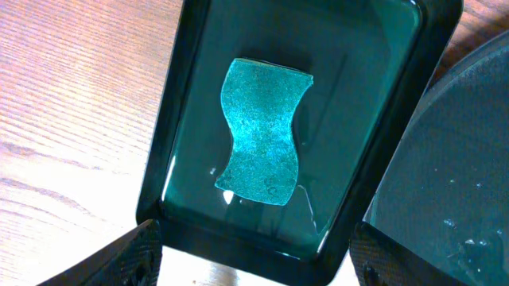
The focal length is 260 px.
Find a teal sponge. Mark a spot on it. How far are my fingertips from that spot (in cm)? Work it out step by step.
Where the fingertips would meet: at (253, 234), depth: about 9.5 cm
Teal sponge: at (266, 87), depth: about 20.7 cm
Forward = object depth - fingertip depth = 20.7 - 9.5 = 11.2 cm
Right of the fingertips: about 0.9 cm
Down from the fingertips: about -7.8 cm
Distance = sqrt(forward^2 + right^2 + down^2) = sqrt(11.2^2 + 0.9^2 + (-7.8)^2) = 13.7 cm
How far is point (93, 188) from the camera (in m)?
0.271
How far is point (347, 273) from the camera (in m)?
0.276
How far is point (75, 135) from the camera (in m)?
0.258
